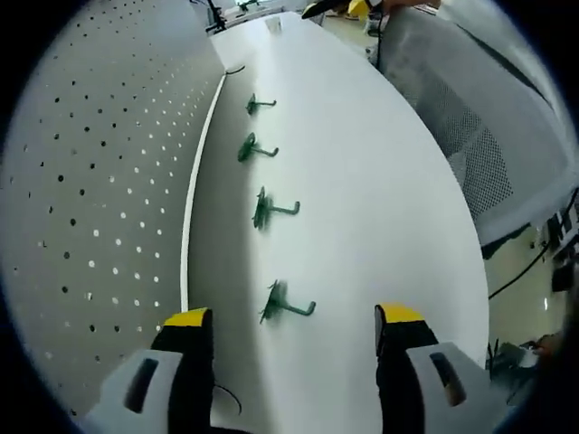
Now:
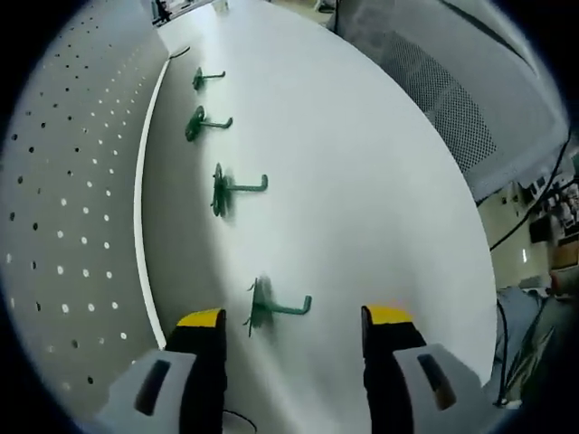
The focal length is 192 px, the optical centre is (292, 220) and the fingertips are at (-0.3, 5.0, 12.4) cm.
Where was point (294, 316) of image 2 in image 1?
[299, 315]
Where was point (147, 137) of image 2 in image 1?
[202, 150]
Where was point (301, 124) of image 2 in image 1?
[335, 161]
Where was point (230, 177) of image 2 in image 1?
[270, 199]
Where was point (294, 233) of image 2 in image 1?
[314, 251]
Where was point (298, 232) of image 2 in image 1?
[318, 251]
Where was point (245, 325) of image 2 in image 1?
[260, 314]
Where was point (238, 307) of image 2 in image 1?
[257, 300]
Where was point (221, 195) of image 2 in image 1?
[261, 213]
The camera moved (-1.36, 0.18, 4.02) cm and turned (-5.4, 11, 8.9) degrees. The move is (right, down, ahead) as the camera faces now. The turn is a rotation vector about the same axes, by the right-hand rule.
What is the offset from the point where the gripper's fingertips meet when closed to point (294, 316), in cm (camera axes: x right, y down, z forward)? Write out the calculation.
Match in image 1: (299, 315)
Lens distortion: too large to triangulate
Depth by eye: about 13.3 cm
Right of the camera: about 0.2 cm
Down from the camera: about 7.3 cm
Offset = (right, down, depth) - fingertips = (0.2, 7.3, 13.3) - (-0.3, 5.0, 12.4) = (0.5, 2.3, 0.9) cm
Is that point where the fingertips would close? no
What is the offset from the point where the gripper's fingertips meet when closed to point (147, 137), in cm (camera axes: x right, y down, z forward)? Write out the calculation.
Match in image 1: (202, 150)
Lens distortion: too large to triangulate
Depth by eye: about 19.1 cm
Right of the camera: about -20.0 cm
Down from the camera: about -11.5 cm
Offset = (right, down, depth) - fingertips = (-20.0, -11.5, 19.1) - (-0.3, 5.0, 12.4) = (-19.7, -16.5, 6.7) cm
Is that point where the fingertips would close? no
